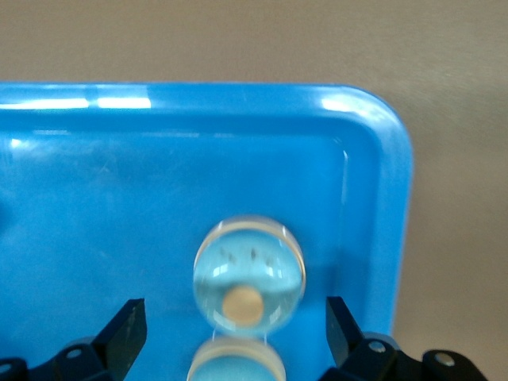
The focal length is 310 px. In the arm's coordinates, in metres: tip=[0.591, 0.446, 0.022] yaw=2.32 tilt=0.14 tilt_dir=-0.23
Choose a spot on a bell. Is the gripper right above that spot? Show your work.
Bell: pixel (249, 274)
Where the gripper would land: (235, 303)
Offset right in the picture: about 0.010 m
Offset up in the picture: about 0.024 m
Picture right, in the arm's axes = (cos(yaw), sin(yaw)) = (cos(2.32), sin(2.32)) = (-0.681, 0.732)
Picture up, in the arm's axes = (-sin(yaw), cos(yaw)) = (-0.732, -0.681)
Move = offset right * picture right + offset up * picture up = 0.010 * (-0.681, 0.732) + 0.024 * (-0.732, -0.681) = (-0.024, -0.009) m
New position = tip + move = (0.591, 0.446) + (-0.024, -0.009) = (0.567, 0.437) m
Length of the move = sqrt((-0.024)^2 + (-0.009)^2) = 0.026 m
Lined up (within 0.02 m)? 0.026 >= 0.02, so no
